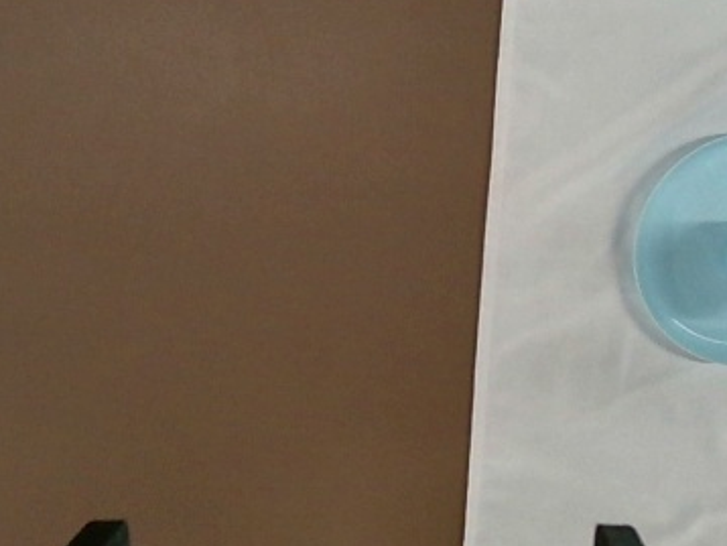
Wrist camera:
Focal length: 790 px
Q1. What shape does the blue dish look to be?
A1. It looks round, though only part of it is in view.

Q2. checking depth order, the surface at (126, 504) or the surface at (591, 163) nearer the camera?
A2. The surface at (591, 163)

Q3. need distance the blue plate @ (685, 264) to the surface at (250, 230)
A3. About 35.0 cm

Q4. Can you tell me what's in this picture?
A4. A light blue dish, cut off by the right edge, sits on a white cloth next to a plain brown surface, with two dark gripper tips at the bottom of the view.

